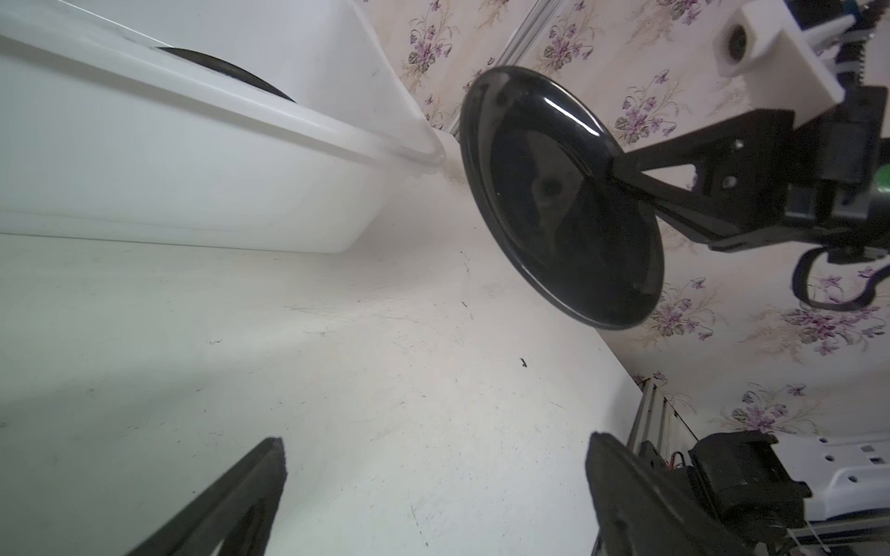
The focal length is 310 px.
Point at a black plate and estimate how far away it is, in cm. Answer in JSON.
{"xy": [585, 211], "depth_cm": 21.3}
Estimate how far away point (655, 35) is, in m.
0.610
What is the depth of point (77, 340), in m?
0.175
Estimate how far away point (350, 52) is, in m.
0.373
